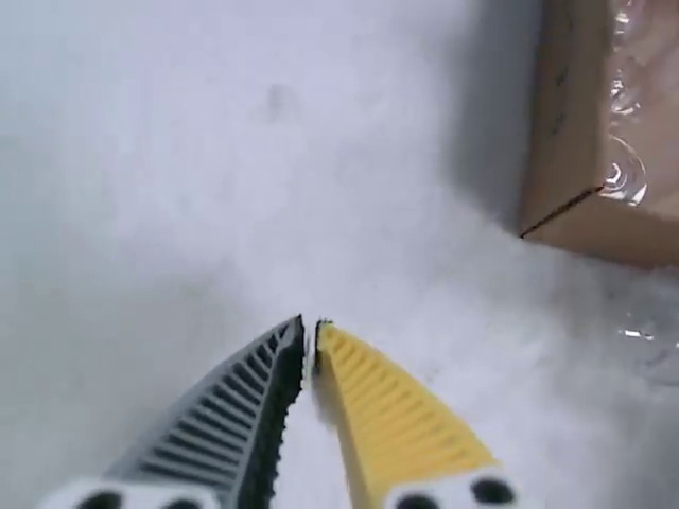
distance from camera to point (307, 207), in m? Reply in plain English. Along the camera's viewing axis, point (307, 207) is 0.186m out.
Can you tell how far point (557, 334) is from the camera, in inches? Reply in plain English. From where the picture was taken, point (557, 334) is about 7.1in away.
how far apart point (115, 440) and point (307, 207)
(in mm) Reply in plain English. In the real scene, point (115, 440) and point (307, 207) are separated by 105mm, point to point.
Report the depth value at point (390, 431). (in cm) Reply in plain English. Point (390, 431) lies at roughly 9.3cm from the camera.
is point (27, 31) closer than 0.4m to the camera Yes.
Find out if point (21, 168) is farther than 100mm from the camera Yes.
